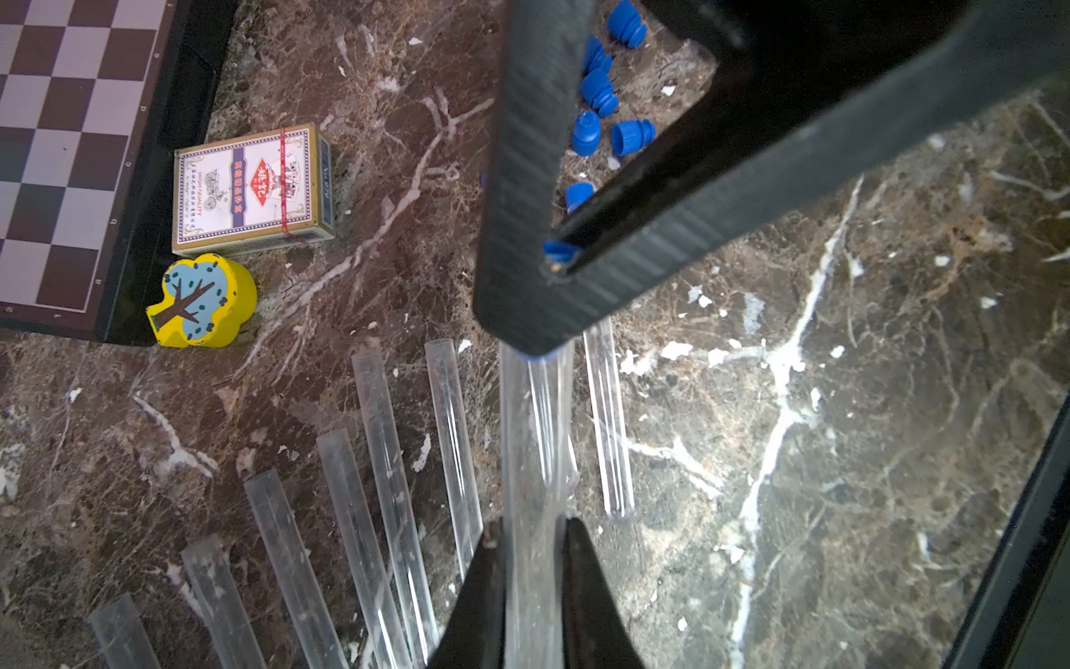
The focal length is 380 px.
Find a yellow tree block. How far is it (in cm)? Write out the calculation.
Pixel: (202, 312)
Edge pixels: (162, 283), (240, 325)
Span in the image = sqrt((240 - 162)^2 + (325 - 283)^2) = 89 px
True span: about 5.0 cm
Distance = focal length * true span / span in the image = 380 * 5.0 / 89 = 21.3 cm
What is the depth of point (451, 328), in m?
0.21
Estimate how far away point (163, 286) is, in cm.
21.5
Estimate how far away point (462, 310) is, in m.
0.21
